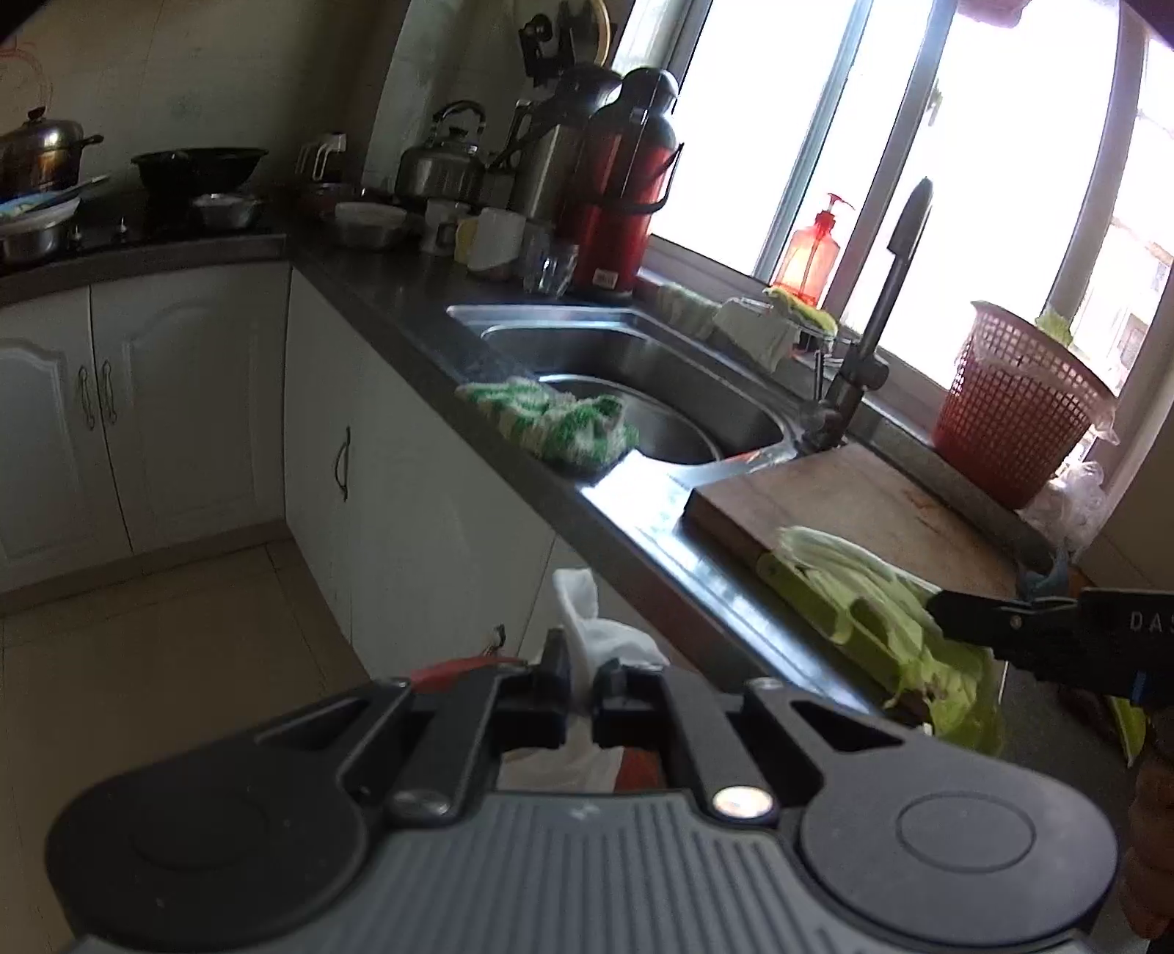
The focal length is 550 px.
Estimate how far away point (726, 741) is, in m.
0.07
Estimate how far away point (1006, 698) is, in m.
0.29
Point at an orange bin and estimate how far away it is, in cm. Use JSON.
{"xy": [1021, 402], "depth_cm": 45.8}
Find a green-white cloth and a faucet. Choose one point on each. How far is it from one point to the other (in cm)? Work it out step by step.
Green-white cloth: at (552, 425), depth ≈ 35.6 cm
Faucet: at (862, 372), depth ≈ 53.8 cm
Offset across the image ≈ 34.6 cm
Depth offset = 53.8 - 35.6 = 18.2 cm
Distance = √(offset across the image² + depth offset²) = √(34.6² + 18.2²) = 39.1 cm
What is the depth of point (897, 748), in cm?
6.3
